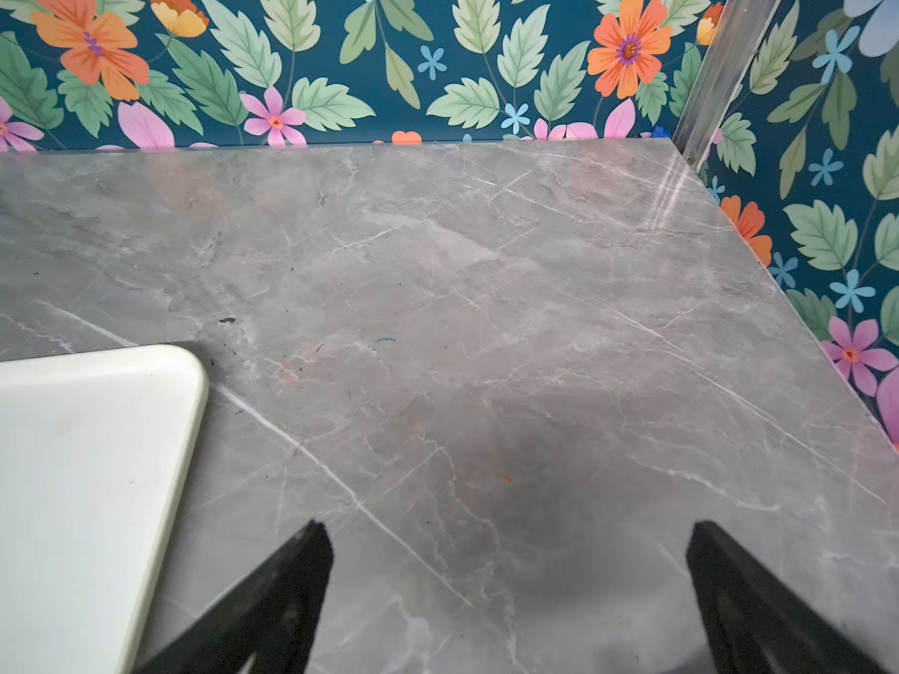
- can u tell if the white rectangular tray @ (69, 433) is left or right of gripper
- left
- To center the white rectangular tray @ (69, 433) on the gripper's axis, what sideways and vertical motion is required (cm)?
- left: 23.7 cm, down: 5.4 cm
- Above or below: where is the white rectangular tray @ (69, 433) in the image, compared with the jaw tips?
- above
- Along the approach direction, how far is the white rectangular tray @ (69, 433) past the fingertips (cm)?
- 10.0 cm
